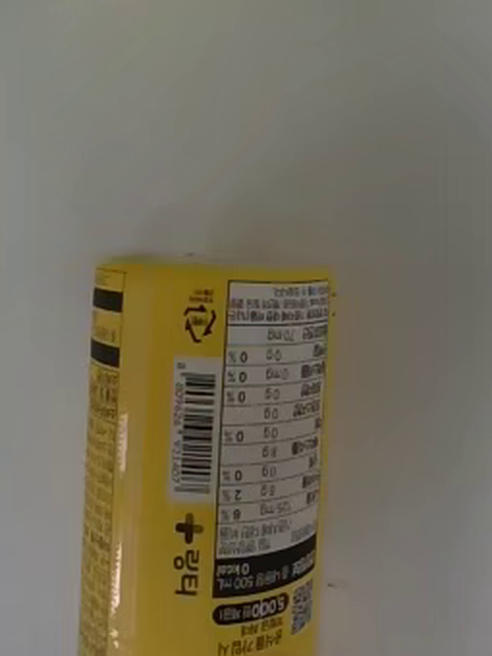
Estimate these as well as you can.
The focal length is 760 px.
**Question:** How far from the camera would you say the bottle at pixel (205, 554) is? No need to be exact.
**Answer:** 0.18 m.

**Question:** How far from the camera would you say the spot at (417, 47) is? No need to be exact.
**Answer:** 0.21 m.

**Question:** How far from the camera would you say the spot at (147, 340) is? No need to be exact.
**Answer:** 0.18 m.

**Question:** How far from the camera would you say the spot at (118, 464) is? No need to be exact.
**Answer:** 0.18 m.

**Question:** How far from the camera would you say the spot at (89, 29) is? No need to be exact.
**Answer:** 0.24 m.

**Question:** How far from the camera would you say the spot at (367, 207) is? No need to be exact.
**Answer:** 0.22 m.

